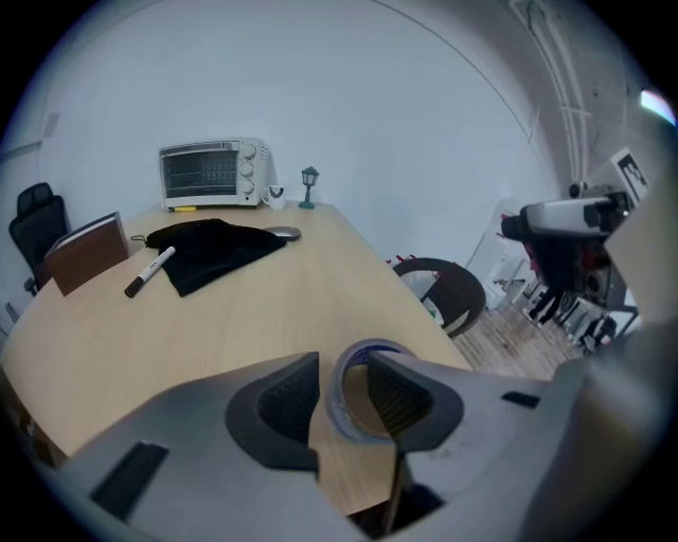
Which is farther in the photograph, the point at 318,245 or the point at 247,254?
the point at 318,245

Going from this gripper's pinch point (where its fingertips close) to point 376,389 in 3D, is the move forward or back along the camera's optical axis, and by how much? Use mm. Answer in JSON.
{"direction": "back", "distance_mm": 24}

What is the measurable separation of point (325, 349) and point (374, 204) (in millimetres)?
920

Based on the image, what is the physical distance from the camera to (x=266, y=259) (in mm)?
305

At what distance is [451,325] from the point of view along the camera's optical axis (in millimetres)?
684

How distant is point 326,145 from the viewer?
674 millimetres

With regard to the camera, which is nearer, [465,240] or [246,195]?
[246,195]

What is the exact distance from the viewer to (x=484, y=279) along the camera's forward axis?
143.1 centimetres

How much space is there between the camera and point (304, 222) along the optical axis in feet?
1.721

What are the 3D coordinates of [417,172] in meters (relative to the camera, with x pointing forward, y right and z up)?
(0.849, 0.477, 0.624)

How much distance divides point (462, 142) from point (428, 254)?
36.41 inches

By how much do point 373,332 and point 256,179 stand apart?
61.6 cm

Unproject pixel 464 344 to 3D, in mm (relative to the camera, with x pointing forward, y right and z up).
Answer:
(1113, 1066, -635)

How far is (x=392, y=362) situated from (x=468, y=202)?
1574mm

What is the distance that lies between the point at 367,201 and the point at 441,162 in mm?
599

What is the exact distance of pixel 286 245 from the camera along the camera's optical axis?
37.1 centimetres

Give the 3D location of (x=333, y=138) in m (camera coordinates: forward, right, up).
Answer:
(0.659, -0.042, 0.666)

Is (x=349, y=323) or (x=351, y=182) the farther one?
(x=351, y=182)

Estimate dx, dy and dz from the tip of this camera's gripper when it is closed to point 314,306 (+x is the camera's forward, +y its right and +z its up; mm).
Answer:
(122, -49, 1)

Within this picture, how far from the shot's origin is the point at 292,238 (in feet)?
1.253

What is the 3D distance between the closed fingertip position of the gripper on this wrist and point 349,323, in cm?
11.0

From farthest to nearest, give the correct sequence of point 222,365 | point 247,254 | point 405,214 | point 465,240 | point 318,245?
point 465,240 > point 405,214 > point 318,245 > point 247,254 > point 222,365

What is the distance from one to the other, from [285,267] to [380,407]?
0.270 metres

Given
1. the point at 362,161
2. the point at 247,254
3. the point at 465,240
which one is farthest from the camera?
the point at 465,240

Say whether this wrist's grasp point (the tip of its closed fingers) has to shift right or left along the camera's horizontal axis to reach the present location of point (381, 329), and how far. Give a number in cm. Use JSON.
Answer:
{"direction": "right", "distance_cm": 5.0}

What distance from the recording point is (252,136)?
1.832 ft

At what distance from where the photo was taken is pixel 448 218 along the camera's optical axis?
1.115 meters
